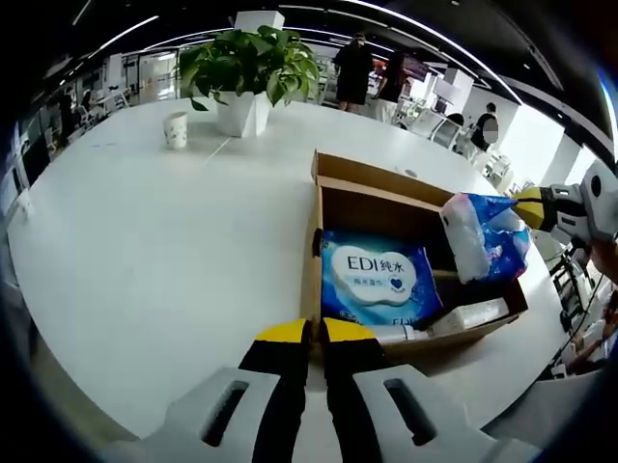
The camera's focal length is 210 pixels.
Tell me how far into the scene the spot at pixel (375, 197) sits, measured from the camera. 218 mm.
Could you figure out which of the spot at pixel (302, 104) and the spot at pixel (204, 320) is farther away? The spot at pixel (302, 104).
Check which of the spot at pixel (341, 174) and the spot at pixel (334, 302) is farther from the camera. The spot at pixel (341, 174).
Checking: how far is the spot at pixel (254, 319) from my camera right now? 188 mm.
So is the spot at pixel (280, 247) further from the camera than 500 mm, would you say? No.
